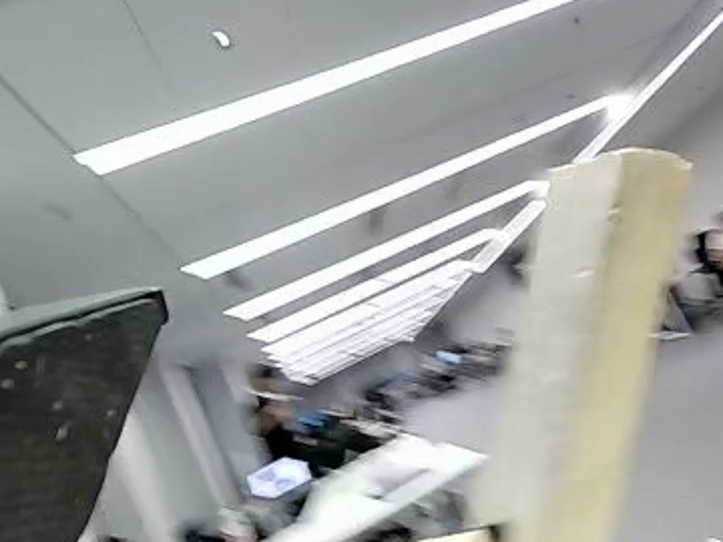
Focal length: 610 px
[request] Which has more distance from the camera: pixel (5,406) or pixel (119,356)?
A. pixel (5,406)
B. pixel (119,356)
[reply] B
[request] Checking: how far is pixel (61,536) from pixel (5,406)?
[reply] 20 mm
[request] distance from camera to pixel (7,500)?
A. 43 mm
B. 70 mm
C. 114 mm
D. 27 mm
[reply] B
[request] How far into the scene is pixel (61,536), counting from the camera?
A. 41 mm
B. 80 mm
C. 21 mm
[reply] B
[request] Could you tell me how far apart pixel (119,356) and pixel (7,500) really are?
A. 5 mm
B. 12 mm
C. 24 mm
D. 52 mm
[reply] C
